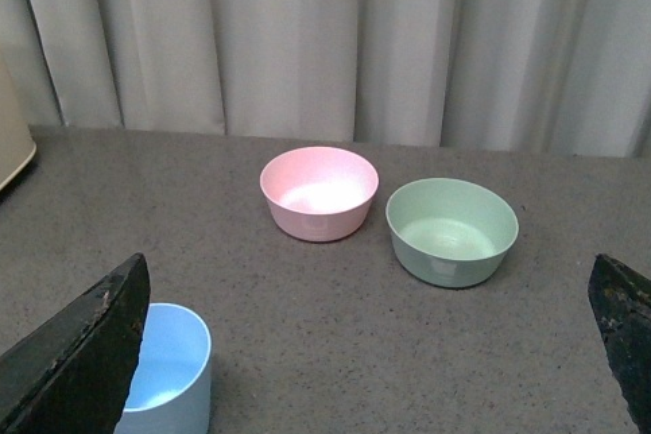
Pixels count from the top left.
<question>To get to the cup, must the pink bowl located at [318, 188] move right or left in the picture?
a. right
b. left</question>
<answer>b</answer>
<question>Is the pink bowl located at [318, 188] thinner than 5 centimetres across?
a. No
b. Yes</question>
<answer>a</answer>
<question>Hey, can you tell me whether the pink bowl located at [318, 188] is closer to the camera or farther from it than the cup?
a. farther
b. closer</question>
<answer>a</answer>
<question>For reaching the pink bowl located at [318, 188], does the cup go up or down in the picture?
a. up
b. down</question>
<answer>a</answer>
